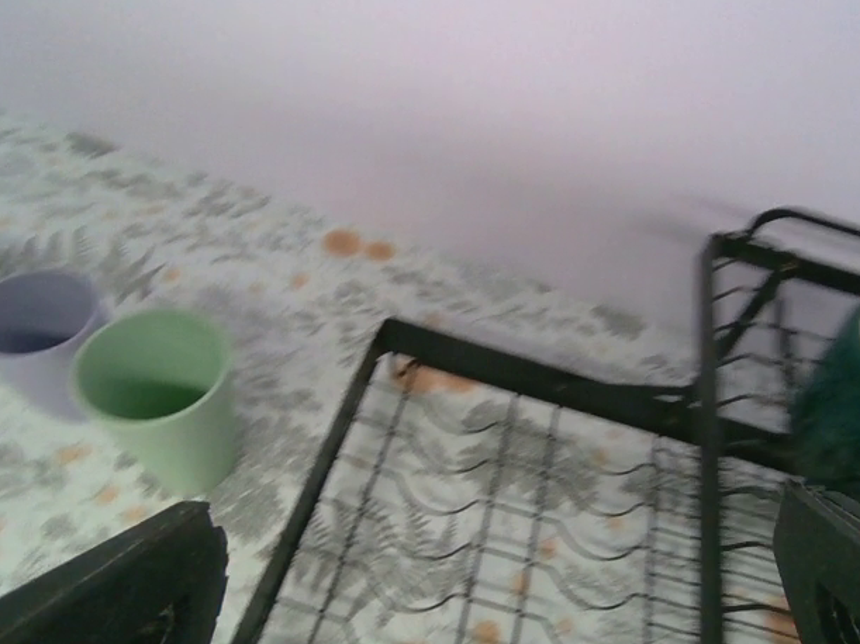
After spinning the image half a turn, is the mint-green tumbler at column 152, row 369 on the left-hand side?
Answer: no
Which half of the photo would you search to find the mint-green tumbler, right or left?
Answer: left
